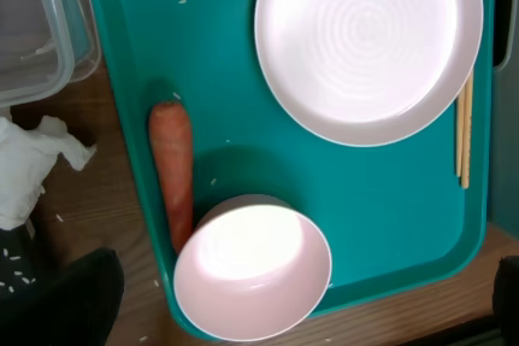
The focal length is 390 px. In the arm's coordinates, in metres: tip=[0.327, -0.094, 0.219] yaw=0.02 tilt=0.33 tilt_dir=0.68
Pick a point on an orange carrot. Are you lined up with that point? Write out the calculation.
Orange carrot: pixel (167, 123)
Spot straight below the gripper: (233, 103)
Offset right in the image ≈ -0.046 m
Offset up in the image ≈ -0.007 m
Image right, in the arm's axes = (cos(yaw), sin(yaw)) = (cos(0.02), sin(0.02)) = (1.000, 0.020)
Image up, in the arm's axes = (-sin(yaw), cos(yaw)) = (-0.020, 1.000)
Move = offset right * image right + offset up * image up = -0.046 * (1.000, 0.020) + (-0.007) * (-0.020, 1.000) = (-0.046, -0.008) m
Target = tip + move = (0.327, -0.094) + (-0.046, -0.008) = (0.281, -0.102) m
Length of the move = sqrt((-0.046)^2 + (-0.008)^2) = 0.047 m
Lined up (within 0.02 m)? 0.047 >= 0.02, so no
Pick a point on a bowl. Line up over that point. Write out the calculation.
Bowl: pixel (253, 269)
Spot straight below the gripper: (233, 103)
Offset right in the image ≈ 0.012 m
Offset up in the image ≈ -0.143 m
Image right, in the arm's axes = (cos(yaw), sin(yaw)) = (cos(0.02), sin(0.02)) = (1.000, 0.020)
Image up, in the arm's axes = (-sin(yaw), cos(yaw)) = (-0.020, 1.000)
Move = offset right * image right + offset up * image up = 0.012 * (1.000, 0.020) + (-0.143) * (-0.020, 1.000) = (0.015, -0.143) m
Target = tip + move = (0.327, -0.094) + (0.015, -0.143) = (0.342, -0.237) m
Length of the move = sqrt(0.015^2 + (-0.143)^2) = 0.144 m
Lined up before moving (within 0.02 m)? 0.144 >= 0.02, so no
